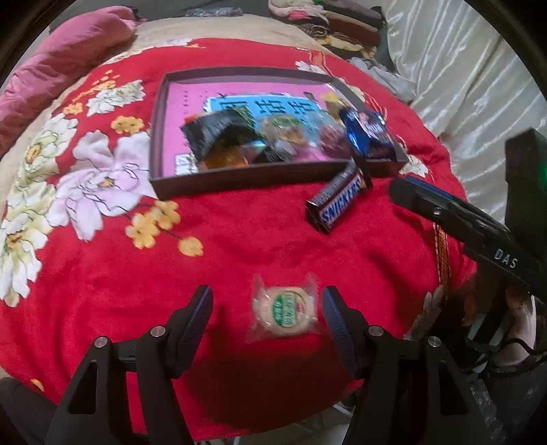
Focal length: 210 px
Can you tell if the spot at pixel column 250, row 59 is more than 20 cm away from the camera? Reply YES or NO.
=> YES.
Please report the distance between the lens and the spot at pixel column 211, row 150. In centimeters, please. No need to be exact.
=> 15
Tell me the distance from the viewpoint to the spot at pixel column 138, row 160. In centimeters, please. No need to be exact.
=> 18
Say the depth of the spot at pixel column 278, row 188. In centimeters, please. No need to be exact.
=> 19
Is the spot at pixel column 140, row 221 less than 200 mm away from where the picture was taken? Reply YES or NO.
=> YES.
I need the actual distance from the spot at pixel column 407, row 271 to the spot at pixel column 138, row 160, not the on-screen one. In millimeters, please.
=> 310
